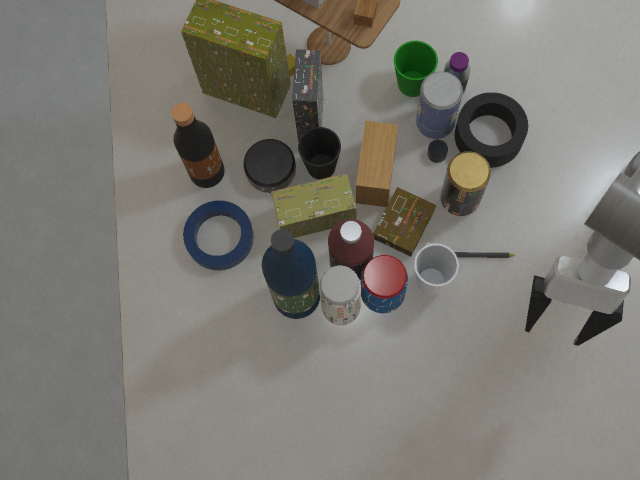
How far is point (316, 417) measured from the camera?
138.4 cm

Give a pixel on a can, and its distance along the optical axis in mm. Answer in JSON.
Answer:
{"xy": [269, 165], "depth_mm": 1472}

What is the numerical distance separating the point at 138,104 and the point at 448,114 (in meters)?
0.53

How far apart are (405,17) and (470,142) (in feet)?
0.92

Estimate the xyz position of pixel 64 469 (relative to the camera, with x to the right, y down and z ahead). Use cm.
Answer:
(-62.9, 56.5, 221.7)

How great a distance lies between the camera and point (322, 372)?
4.605 feet

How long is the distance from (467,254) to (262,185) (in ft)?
1.15

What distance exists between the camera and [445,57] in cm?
155.8

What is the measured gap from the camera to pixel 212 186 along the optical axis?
1.50 m

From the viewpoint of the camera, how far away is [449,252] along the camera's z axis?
4.457 ft

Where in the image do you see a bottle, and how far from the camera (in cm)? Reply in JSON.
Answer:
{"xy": [196, 147], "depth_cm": 135.7}

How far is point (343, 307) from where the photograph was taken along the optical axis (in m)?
1.30

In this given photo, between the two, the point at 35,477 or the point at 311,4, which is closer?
the point at 311,4

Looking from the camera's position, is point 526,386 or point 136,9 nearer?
point 526,386

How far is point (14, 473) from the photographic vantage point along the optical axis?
2218 mm

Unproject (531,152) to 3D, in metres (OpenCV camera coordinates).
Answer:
(0.352, -0.146, 1.500)

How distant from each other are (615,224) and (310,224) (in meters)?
0.56

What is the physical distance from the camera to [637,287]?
1.43 m

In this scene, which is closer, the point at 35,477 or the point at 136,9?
the point at 136,9
